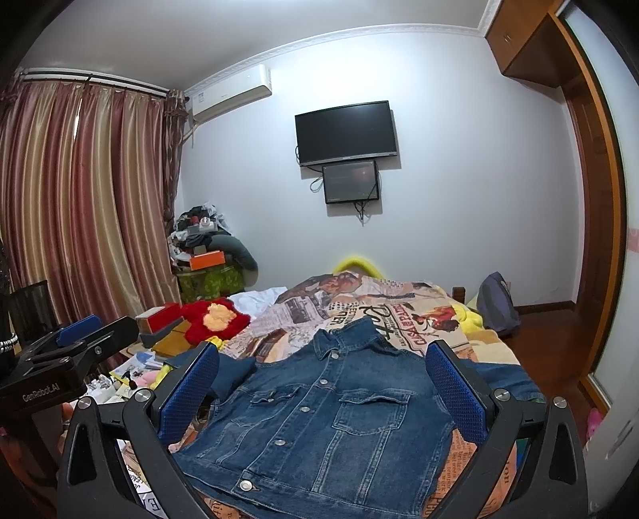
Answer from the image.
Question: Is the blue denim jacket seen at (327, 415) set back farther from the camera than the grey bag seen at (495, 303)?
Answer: No.

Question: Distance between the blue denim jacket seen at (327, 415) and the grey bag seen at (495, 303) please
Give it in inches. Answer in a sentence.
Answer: The Euclidean distance from the blue denim jacket seen at (327, 415) to the grey bag seen at (495, 303) measures 62.5 in.

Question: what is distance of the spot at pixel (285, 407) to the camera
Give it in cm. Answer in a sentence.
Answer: From the viewpoint of this photo, the spot at pixel (285, 407) is 42.7 cm away.

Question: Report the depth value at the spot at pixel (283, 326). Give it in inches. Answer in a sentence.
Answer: Relative to the camera, the spot at pixel (283, 326) sits at a depth of 35.2 in.

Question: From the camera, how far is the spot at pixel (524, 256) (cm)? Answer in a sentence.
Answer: From the viewpoint of this photo, the spot at pixel (524, 256) is 147.7 cm away.

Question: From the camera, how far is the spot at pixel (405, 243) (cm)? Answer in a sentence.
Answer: The spot at pixel (405, 243) appears at a camera distance of 176.5 cm.

